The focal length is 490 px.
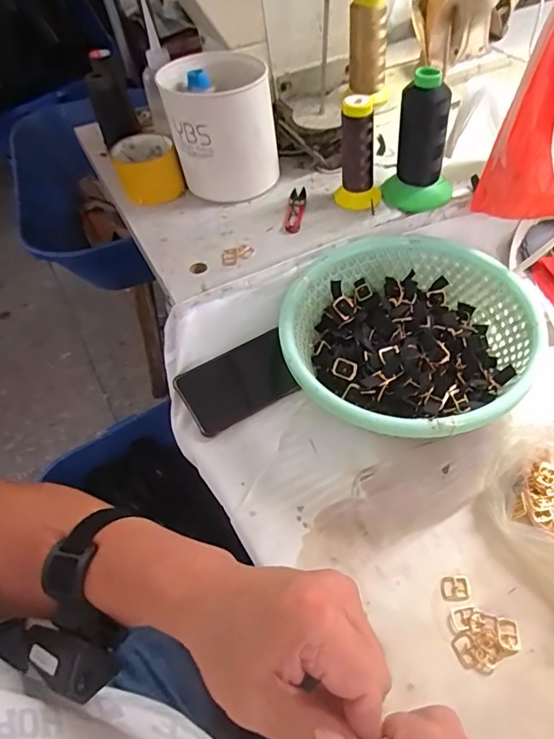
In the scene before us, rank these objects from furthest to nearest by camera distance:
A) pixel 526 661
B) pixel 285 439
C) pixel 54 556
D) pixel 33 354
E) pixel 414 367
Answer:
pixel 33 354, pixel 285 439, pixel 414 367, pixel 526 661, pixel 54 556

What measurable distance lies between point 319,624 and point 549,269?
57.8 cm

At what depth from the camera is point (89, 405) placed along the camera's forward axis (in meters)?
1.702

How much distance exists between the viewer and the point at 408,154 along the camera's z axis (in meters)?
0.589

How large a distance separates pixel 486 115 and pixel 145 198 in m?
0.472

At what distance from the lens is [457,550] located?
1.375 ft

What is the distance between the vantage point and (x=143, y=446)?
4.234ft

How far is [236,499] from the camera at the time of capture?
0.495m

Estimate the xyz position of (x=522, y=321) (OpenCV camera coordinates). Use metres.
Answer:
(0.266, -0.050, 0.500)

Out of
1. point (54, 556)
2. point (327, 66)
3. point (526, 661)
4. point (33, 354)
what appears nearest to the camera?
point (54, 556)

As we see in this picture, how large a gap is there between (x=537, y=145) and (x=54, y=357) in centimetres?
163.6

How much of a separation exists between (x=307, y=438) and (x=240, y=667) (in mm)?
320

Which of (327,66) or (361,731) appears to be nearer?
(361,731)

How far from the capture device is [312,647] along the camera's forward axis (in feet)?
0.665

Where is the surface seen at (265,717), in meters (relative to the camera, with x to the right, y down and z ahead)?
(-0.005, 0.162, 0.213)

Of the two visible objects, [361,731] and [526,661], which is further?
[526,661]

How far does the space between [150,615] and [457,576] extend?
0.889ft

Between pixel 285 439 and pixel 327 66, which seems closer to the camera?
pixel 285 439

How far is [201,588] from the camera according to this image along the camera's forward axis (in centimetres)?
24.7

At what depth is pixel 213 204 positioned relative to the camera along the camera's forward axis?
2.286ft

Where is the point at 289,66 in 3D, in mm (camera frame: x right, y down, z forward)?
(26, -431, 754)

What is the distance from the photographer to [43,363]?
5.806 ft

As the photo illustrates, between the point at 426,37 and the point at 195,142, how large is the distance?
1.617 feet
